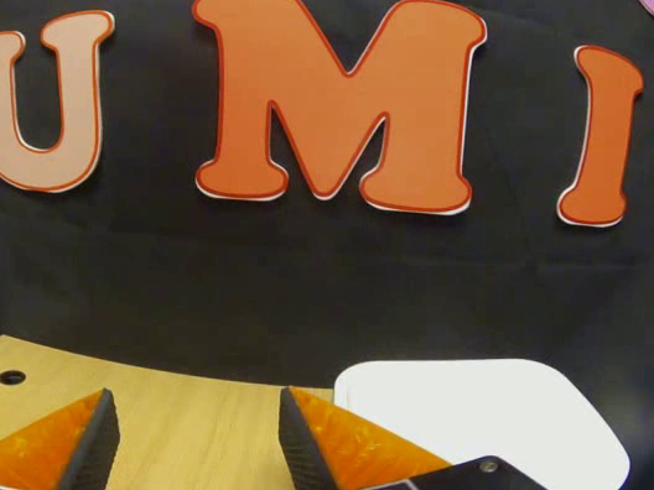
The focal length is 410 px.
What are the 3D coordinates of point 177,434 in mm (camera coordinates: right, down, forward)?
(-191, 318, 484)

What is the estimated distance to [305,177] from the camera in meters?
0.476

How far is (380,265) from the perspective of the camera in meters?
0.534

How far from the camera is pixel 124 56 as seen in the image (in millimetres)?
394

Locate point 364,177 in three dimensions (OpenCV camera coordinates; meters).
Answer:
(0.049, -0.091, 0.476)

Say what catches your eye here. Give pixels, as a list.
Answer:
- white garbage bin [486,421]

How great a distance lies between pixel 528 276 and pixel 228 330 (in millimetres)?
476

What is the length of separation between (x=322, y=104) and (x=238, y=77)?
104mm

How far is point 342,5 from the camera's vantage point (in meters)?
0.384

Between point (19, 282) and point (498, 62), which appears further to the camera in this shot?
point (19, 282)

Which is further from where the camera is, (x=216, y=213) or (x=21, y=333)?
(x=21, y=333)

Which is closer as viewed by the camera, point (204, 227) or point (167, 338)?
point (204, 227)

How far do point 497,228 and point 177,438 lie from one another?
55.1 centimetres

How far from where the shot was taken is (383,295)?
0.555m

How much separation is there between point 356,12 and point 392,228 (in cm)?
30.1

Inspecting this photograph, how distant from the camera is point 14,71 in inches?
15.16

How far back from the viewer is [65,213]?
0.491 metres

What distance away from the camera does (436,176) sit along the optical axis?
0.477 meters
